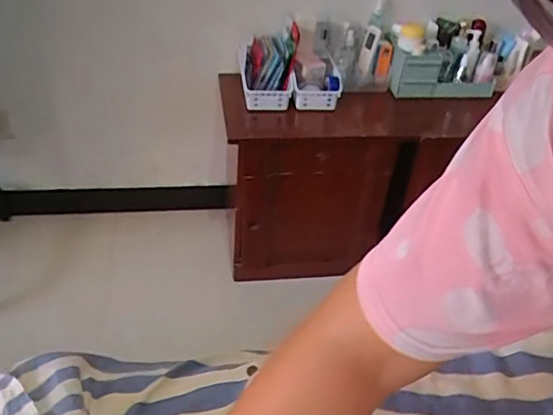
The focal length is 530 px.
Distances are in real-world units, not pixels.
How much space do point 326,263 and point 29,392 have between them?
0.857 meters

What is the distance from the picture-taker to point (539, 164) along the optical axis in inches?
11.16

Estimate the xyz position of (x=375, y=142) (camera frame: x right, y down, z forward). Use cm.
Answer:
(22.4, -14.7, 120.3)

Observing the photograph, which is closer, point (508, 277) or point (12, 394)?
point (508, 277)

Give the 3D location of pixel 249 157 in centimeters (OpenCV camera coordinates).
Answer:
(-6.0, -11.2, 118.9)

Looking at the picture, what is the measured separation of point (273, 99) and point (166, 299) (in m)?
0.623

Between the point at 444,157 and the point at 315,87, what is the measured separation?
1.116 ft

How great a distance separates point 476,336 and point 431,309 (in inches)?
1.31

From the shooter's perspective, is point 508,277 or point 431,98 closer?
point 508,277

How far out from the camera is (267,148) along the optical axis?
1183 mm

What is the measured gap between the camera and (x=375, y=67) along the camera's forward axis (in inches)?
53.31

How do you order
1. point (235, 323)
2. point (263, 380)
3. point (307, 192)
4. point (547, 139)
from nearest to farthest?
point (547, 139)
point (263, 380)
point (307, 192)
point (235, 323)

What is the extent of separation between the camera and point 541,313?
326 mm

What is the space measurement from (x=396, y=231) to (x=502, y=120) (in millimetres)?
105

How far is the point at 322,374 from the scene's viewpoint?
0.389 m

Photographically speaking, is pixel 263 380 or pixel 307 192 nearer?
pixel 263 380

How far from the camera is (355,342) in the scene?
0.384m

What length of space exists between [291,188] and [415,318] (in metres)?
0.936

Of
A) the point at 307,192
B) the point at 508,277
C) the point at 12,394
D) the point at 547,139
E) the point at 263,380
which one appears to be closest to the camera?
the point at 547,139

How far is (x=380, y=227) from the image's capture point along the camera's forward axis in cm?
133.2

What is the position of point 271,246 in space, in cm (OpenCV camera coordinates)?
(-1.4, 10.2, 138.7)

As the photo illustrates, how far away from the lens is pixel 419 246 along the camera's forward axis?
34.6 centimetres

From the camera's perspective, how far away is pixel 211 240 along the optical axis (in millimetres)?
1502
